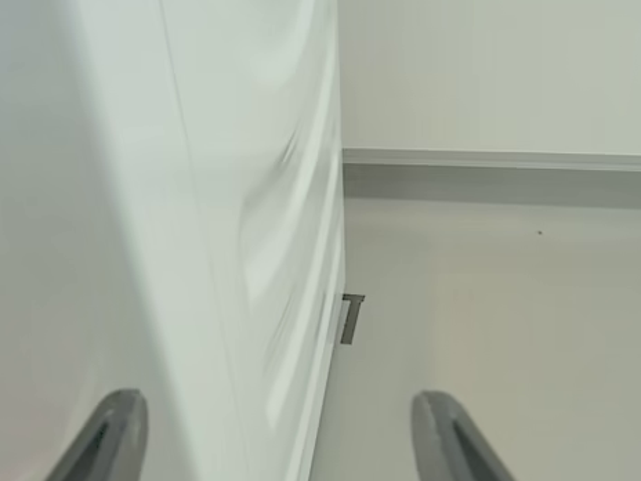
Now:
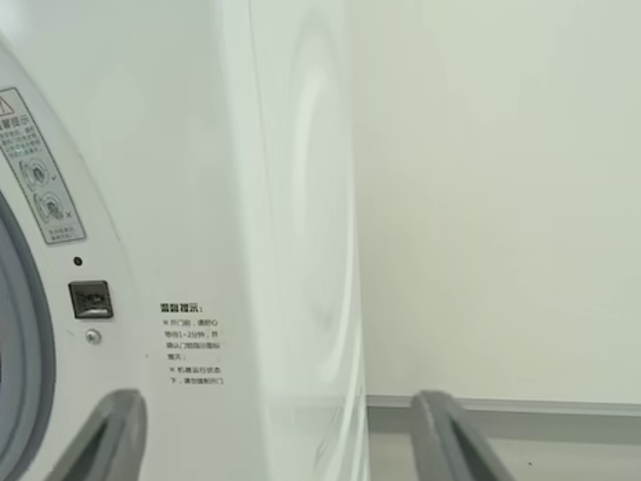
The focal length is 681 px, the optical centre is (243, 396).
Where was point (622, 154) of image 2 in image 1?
out of view
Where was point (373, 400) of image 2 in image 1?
[352, 151]
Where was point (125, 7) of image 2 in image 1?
out of view
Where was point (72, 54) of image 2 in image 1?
out of view
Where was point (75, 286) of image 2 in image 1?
out of view
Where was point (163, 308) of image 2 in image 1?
out of view
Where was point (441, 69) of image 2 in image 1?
out of view
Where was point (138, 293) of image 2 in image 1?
out of view
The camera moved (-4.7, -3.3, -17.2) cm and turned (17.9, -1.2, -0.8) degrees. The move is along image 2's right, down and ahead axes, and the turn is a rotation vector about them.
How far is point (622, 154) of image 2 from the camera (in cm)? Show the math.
In image 1: out of view, so can't triangulate
Depth ≈ 82.8 cm
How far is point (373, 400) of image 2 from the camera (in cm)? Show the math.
In image 1: (352, 151)
Lens distortion: small
With the camera's turn undone = (352, 151) rotated by (-17.9, 1.2, 0.8) degrees = (362, 375)
Disparity in y = 375 − 400 = -25 px
Pixels from centre = 375 − 396 = -21 px
Depth = (focal length × move down − pixels from centre × move ahead) ÷ disparity = (681 × (-3.3) − (-21) × (-17.2)) ÷ (-25) = (-2247.3 − 361.2) ÷ (-25) = -2608.5 ÷ (-25) = 104.3 cm
